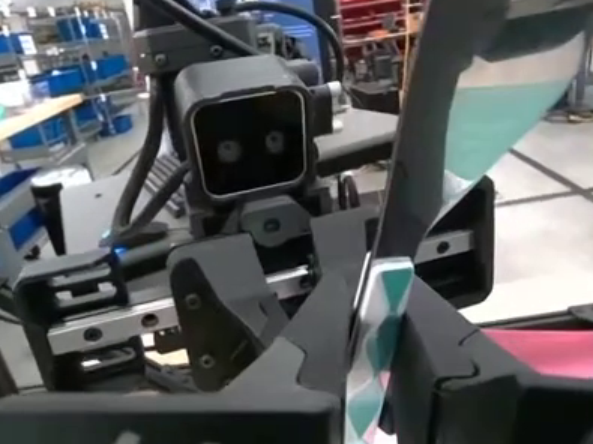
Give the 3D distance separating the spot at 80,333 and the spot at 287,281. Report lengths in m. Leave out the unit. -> 0.075
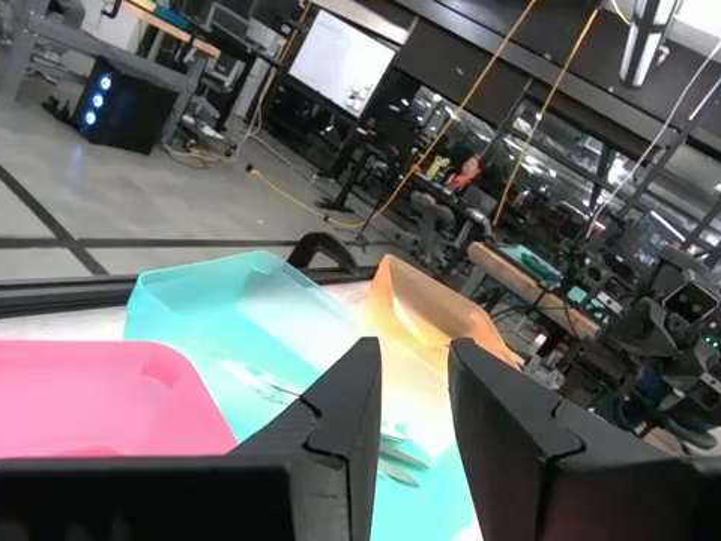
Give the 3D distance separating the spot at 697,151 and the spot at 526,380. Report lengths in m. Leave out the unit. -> 5.324
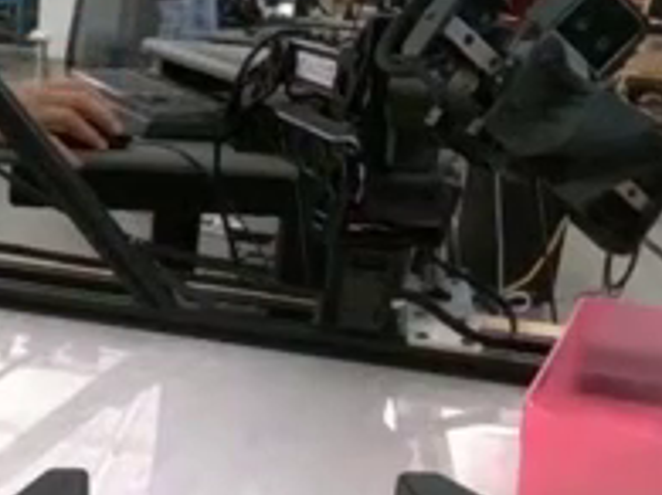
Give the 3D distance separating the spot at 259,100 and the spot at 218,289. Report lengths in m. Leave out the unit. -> 0.156
